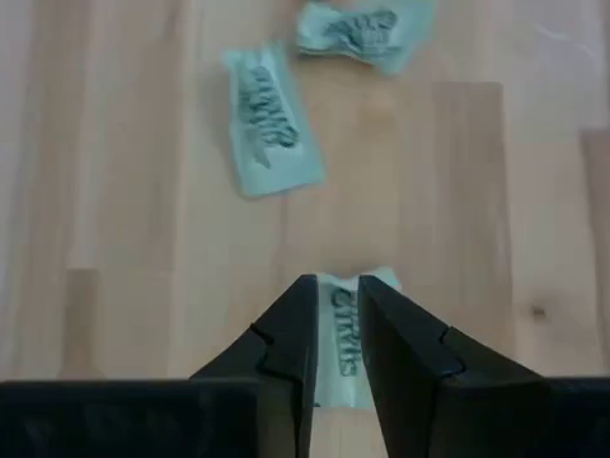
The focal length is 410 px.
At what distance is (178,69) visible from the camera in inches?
6.86

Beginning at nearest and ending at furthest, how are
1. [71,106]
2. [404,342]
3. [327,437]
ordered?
[404,342] → [327,437] → [71,106]

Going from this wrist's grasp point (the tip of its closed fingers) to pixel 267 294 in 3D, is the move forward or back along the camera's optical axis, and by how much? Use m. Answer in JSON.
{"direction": "forward", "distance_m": 0.049}

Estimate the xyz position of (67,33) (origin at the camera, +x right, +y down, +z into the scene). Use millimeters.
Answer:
(-103, -85, 180)

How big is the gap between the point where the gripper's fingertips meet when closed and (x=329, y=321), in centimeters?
4.9

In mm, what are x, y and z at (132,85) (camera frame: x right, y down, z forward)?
(-73, -60, 174)

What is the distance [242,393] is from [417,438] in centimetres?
4.5

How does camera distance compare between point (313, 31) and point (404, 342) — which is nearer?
point (404, 342)

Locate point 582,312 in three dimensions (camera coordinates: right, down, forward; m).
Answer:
(0.102, 0.031, 0.151)

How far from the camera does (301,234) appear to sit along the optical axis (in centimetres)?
16.1

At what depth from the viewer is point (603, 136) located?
0.526ft

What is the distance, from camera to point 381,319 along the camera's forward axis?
83 millimetres

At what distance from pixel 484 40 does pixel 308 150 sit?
0.087 metres

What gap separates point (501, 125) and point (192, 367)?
152mm

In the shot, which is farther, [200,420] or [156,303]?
[156,303]

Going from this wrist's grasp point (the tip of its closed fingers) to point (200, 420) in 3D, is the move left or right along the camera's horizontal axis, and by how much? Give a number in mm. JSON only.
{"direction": "left", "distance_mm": 20}

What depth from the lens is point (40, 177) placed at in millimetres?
170

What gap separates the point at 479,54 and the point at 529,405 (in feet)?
0.538

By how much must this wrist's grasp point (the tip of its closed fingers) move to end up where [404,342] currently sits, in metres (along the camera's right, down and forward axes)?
(0.006, 0.002, -0.038)

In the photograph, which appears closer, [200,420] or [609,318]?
[200,420]

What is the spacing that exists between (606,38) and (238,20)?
15.2 centimetres

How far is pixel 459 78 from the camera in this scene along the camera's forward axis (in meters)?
0.167

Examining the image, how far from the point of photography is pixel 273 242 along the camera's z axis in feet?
0.528

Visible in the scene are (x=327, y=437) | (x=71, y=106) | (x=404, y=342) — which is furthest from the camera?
(x=71, y=106)

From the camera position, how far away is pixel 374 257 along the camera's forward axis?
158 mm

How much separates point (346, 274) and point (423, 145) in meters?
0.059

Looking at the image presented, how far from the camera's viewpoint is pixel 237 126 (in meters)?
0.166
